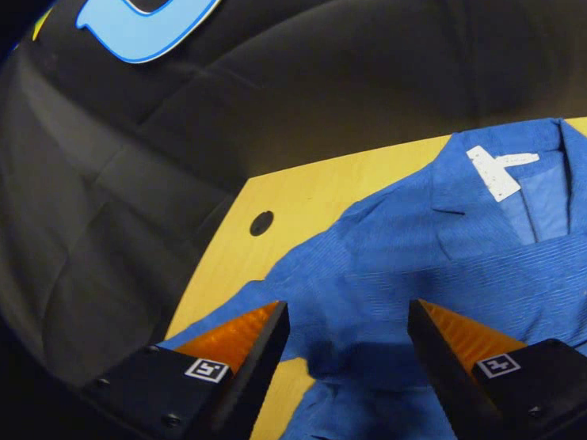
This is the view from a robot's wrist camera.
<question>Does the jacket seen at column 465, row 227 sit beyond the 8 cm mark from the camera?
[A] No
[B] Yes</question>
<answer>B</answer>
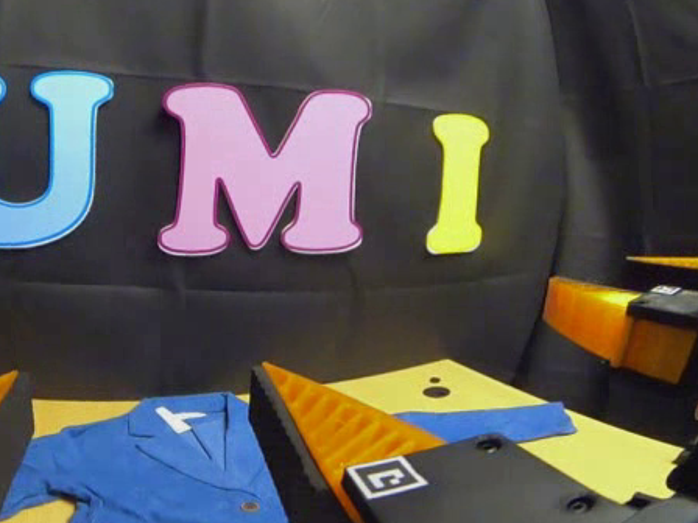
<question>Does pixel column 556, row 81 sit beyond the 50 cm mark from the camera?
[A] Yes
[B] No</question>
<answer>A</answer>
